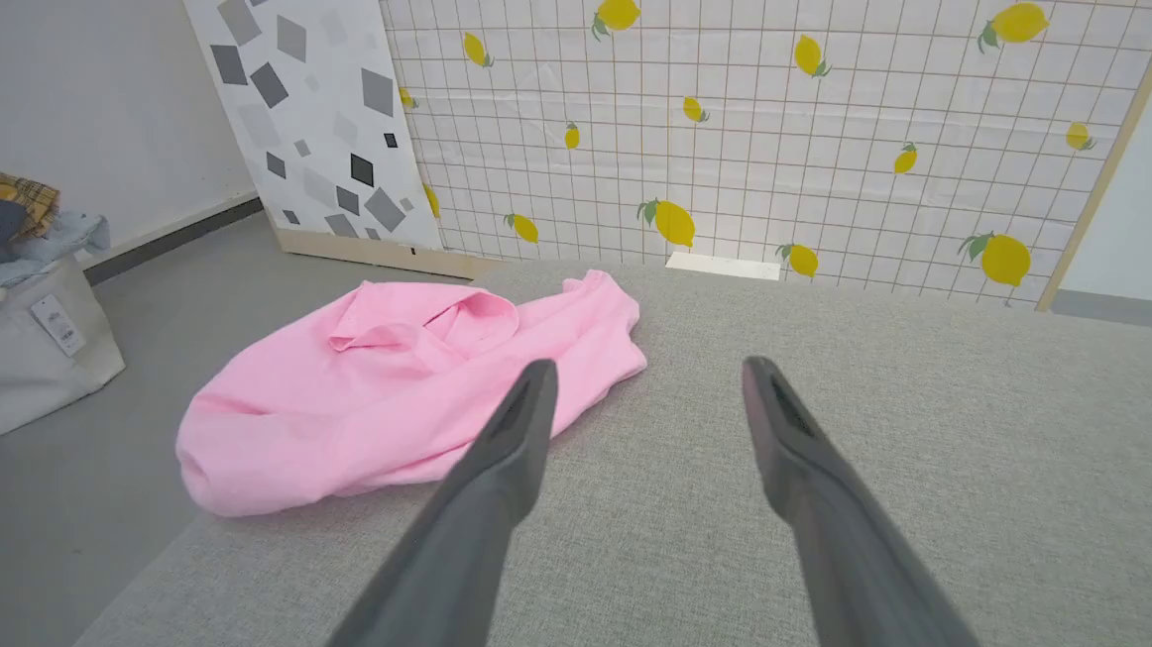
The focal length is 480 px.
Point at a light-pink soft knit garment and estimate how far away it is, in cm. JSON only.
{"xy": [296, 432], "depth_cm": 24.1}
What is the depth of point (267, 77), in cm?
102.2
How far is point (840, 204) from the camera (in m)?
0.846
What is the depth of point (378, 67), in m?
0.939
